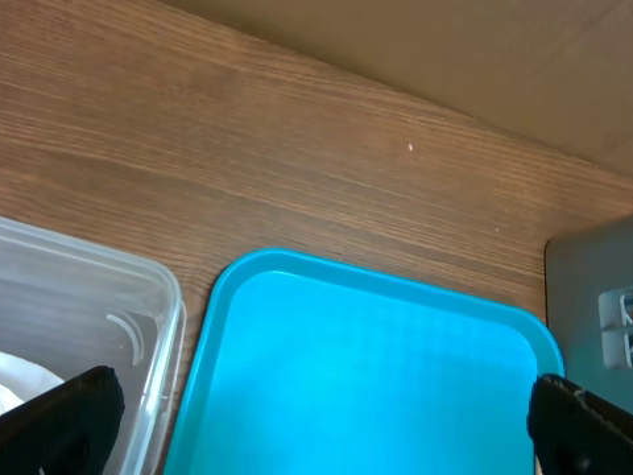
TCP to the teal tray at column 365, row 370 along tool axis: 183 millimeters
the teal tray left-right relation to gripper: right
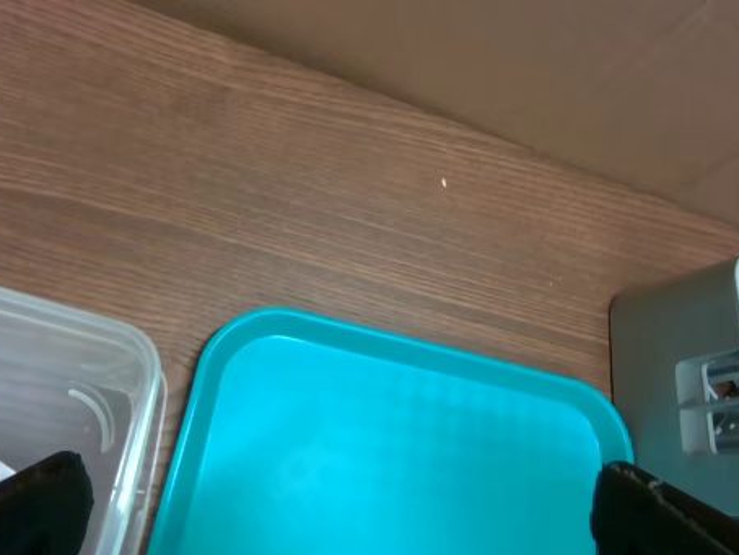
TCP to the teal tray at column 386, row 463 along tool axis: 179 millimeters
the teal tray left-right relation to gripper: right
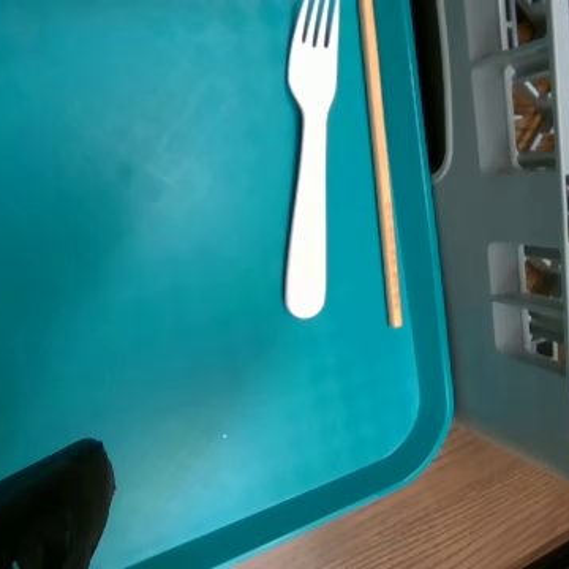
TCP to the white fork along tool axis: 212 millimeters
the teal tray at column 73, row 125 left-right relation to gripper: left
